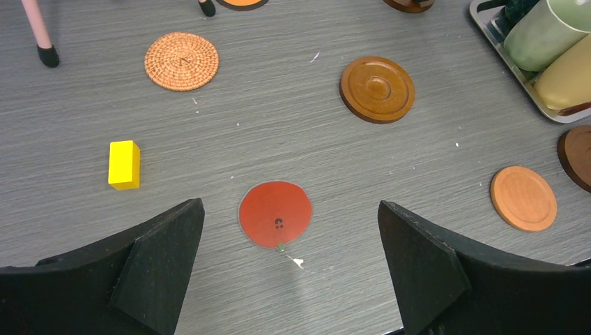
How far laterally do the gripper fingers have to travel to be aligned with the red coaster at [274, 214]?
Left by 2.1 cm.
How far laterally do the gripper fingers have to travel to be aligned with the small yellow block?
Left by 18.7 cm.
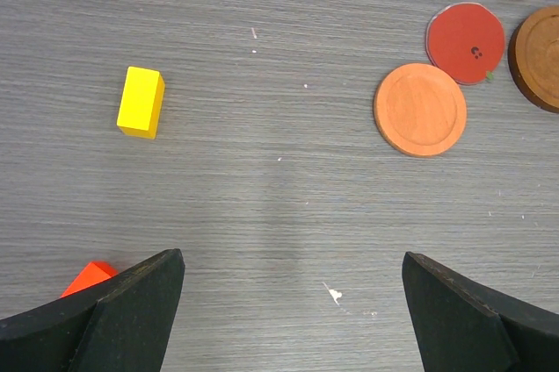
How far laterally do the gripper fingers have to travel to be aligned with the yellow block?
Left by 12.1 cm.
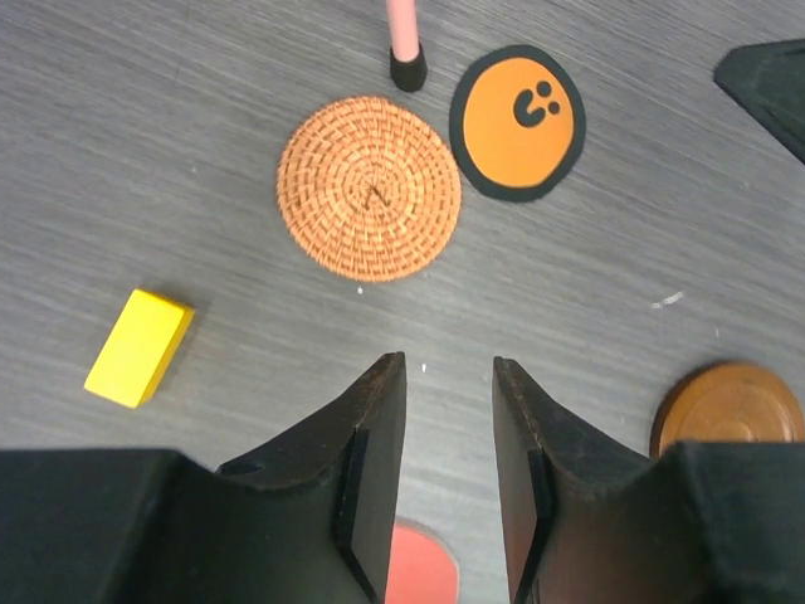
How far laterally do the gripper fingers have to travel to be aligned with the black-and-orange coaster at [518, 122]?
Right by 4.0 cm.
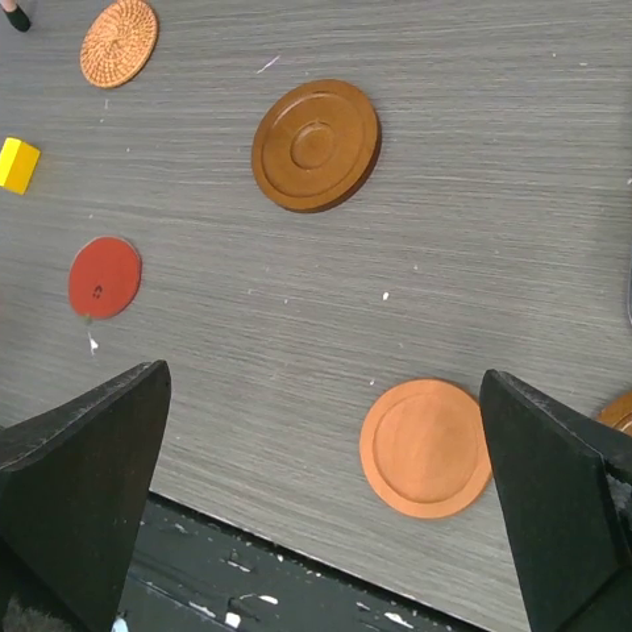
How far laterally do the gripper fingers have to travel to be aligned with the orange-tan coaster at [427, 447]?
Right by 6.5 cm.
